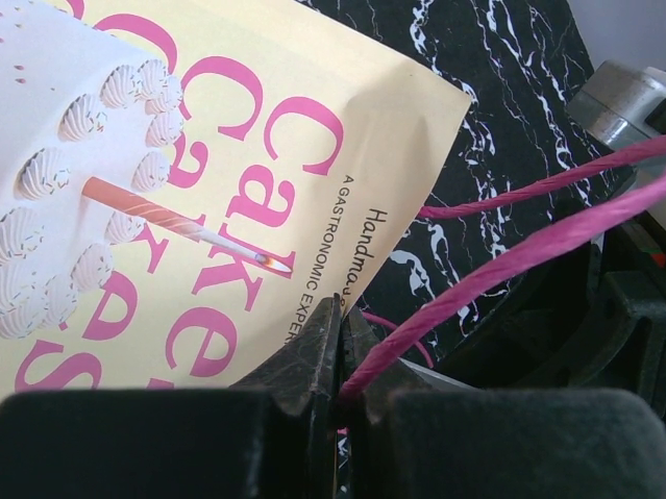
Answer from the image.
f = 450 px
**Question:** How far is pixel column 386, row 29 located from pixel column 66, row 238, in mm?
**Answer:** 352 mm

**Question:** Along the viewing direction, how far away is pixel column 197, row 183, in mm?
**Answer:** 153 mm

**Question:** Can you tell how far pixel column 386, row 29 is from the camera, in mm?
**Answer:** 397 mm

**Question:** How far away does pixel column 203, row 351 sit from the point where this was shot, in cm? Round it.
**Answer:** 15 cm

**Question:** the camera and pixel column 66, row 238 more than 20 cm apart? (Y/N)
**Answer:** N

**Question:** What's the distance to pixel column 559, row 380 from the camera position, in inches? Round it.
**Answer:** 6 in

